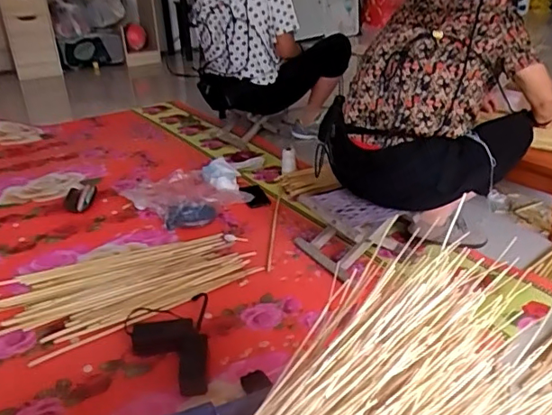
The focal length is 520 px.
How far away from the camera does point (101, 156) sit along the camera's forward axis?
2235 mm

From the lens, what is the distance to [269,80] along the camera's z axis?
7.097 feet

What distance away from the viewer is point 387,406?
0.603 metres

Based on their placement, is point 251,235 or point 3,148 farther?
point 3,148

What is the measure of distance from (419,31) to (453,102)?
204 mm

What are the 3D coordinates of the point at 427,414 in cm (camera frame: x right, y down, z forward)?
(17.7, 24.1, 59.6)

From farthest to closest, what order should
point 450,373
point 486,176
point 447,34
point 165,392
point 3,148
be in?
point 3,148, point 486,176, point 447,34, point 165,392, point 450,373

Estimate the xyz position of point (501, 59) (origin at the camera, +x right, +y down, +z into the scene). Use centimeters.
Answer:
(58.3, -38.4, 131.0)

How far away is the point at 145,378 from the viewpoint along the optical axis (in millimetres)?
1107

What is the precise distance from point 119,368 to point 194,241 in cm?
51.9

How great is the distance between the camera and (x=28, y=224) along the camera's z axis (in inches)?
67.21

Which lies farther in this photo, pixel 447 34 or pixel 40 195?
pixel 40 195

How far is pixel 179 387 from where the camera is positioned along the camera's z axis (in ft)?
3.587

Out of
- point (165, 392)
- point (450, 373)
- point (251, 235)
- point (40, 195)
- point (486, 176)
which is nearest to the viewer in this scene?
point (450, 373)

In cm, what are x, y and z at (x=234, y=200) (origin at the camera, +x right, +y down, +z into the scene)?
(-13.9, -2.3, 176.9)

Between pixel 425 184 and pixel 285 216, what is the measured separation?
1.833 feet

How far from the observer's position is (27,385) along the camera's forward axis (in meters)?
1.112

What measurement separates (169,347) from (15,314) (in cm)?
40.9

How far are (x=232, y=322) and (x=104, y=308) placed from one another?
0.326 m

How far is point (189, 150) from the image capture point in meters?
2.302

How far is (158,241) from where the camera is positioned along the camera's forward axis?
1590 millimetres

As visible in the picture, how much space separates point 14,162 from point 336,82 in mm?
1372

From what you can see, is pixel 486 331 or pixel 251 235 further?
pixel 251 235
